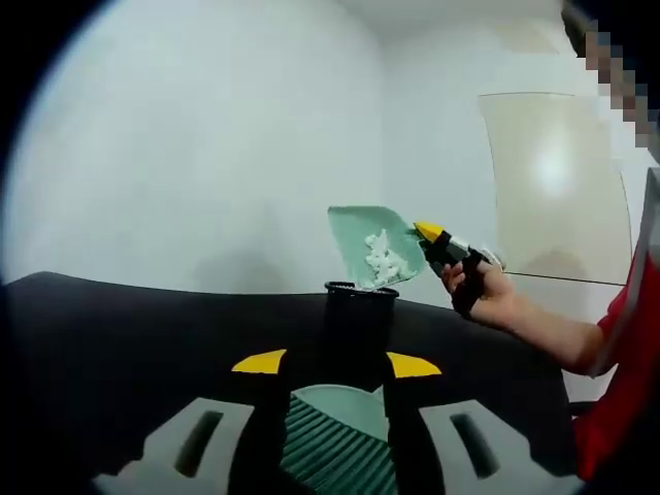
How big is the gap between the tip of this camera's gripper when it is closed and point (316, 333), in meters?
0.230

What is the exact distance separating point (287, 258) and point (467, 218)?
627 millimetres

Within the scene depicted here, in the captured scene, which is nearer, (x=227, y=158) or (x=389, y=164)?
(x=227, y=158)

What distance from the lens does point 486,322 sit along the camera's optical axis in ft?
0.830

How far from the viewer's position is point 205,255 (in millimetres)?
480

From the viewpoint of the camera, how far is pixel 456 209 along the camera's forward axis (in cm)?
69.0

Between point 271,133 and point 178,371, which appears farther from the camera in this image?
point 271,133

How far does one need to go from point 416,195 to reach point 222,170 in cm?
70.2

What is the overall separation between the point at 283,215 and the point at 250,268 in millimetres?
186

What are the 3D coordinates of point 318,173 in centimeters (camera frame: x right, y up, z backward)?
(-5.8, 27.1, -70.6)

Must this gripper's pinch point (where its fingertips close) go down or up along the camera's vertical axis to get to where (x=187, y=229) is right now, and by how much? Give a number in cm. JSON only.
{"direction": "up", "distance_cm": 10.9}

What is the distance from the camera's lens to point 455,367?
0.748ft

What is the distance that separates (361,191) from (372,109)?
452 millimetres

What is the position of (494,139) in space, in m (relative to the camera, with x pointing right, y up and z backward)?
(0.586, 0.419, -0.560)

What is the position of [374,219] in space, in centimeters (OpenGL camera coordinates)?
(6.2, 5.4, -33.4)

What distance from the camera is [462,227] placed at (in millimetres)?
672

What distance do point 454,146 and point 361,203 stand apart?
0.455m

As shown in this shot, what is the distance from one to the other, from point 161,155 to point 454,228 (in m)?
0.922

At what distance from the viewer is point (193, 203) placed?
444 mm

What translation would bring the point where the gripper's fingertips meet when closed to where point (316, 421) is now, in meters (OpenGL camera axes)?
(-0.012, -0.073, -0.001)

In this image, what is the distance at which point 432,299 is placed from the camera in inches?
29.01

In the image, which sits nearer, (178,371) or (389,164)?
(178,371)

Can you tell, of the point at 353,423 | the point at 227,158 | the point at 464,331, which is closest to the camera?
the point at 353,423

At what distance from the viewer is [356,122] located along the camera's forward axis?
0.815 meters

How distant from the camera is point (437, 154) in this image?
740mm

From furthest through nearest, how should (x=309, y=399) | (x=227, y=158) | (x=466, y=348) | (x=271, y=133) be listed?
(x=271, y=133) > (x=227, y=158) > (x=466, y=348) > (x=309, y=399)

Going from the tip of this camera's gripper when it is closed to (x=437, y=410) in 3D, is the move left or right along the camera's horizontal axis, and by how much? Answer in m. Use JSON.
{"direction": "right", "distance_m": 0.036}
